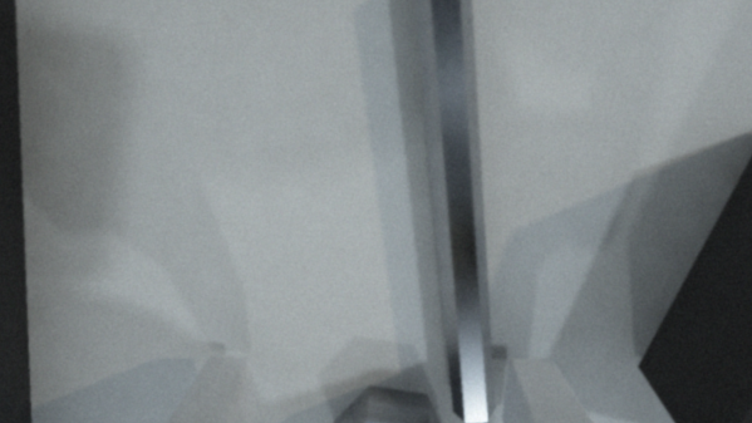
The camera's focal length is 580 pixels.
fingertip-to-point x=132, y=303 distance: 2 inches.
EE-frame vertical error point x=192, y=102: 2 inches up.
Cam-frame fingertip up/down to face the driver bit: Up.
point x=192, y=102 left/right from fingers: 1 inch left.
